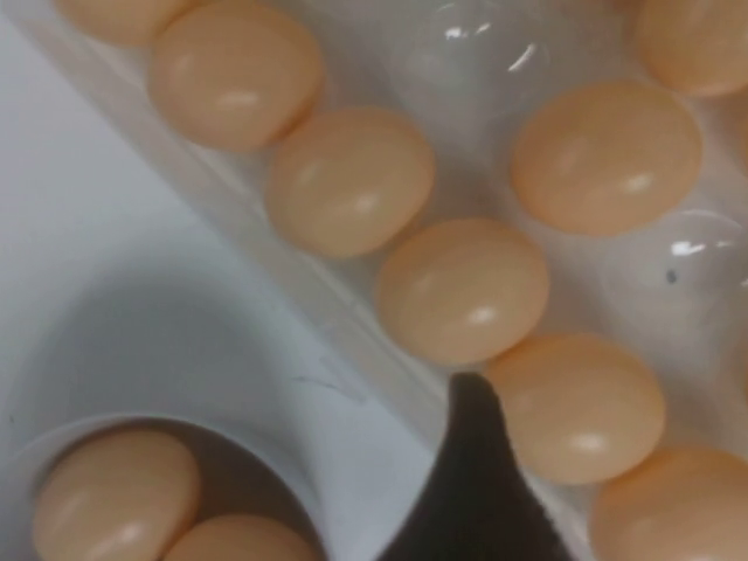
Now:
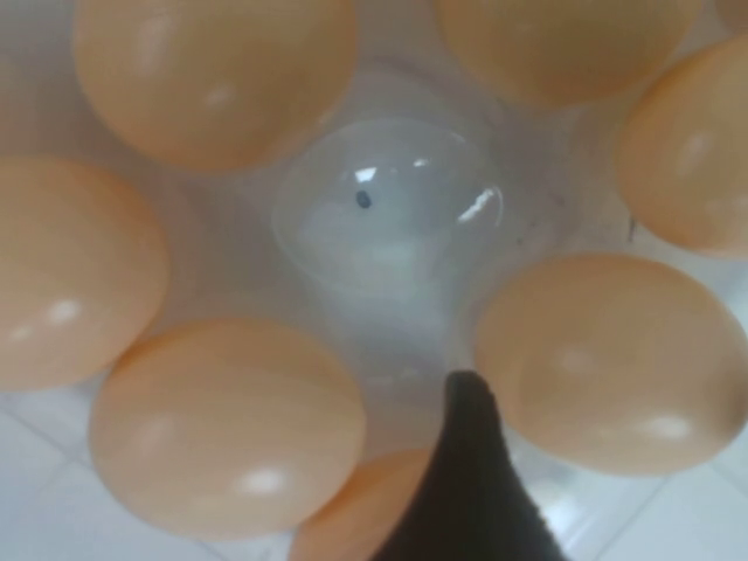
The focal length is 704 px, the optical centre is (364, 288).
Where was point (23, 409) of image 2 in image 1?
[404, 389]
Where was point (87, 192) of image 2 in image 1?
[513, 244]
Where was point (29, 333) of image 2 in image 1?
[479, 325]
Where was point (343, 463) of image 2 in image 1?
[657, 438]
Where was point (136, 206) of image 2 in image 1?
[534, 256]
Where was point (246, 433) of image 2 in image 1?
[604, 404]
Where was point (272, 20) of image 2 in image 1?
[654, 151]
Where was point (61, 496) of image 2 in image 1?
[420, 453]
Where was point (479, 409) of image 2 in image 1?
on the gripper
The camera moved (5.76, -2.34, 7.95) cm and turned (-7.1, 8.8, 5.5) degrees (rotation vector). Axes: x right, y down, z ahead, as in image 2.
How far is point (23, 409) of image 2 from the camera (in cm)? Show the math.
Same point in image 1: (404, 389)
Lens distortion: small
Corrected for the turn = (404, 389) rotated by (7.1, -8.8, -5.5) degrees = (301, 302)
Parallax in x = 301 - 23 = 278 px
Pixels from centre = 301 - 364 = -63 px
Depth = (focal length * move right - pixels from centre * move ahead) / parallax = (704 * 5.76 - (-63) * 7.95) / 278 = (4055.04 - (-500.85)) / 278 = 4555.89 / 278 = 16.4 cm
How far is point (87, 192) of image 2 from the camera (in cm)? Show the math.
Same point in image 1: (513, 244)
Lens distortion: small
Corrected for the turn = (513, 244) rotated by (7.1, -8.8, -5.5) degrees = (395, 148)
Parallax in x = 395 - 87 = 308 px
Pixels from centre = 395 - 364 = 31 px
Depth = (focal length * move right - pixels from centre * move ahead) / parallax = (704 * 5.76 - 31 * 7.95) / 308 = (4055.04 - 246.45) / 308 = 3808.59 / 308 = 12.4 cm
